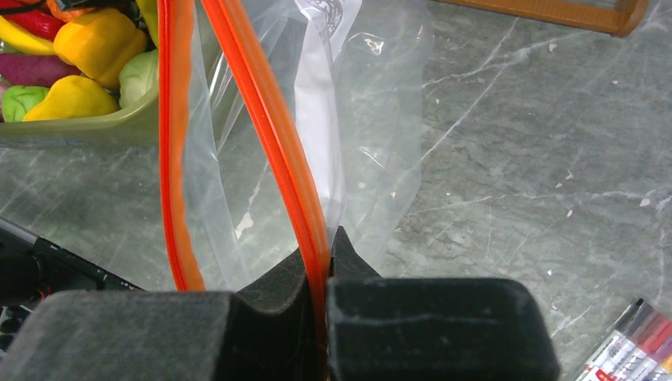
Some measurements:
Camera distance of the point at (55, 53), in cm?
41.2 cm.
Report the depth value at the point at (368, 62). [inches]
16.4 in.
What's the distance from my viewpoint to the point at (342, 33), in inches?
16.5 in.
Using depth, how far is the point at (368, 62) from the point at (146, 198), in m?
0.328 m.
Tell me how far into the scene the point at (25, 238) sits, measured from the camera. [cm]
45.6 cm.
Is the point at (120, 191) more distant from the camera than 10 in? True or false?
True.
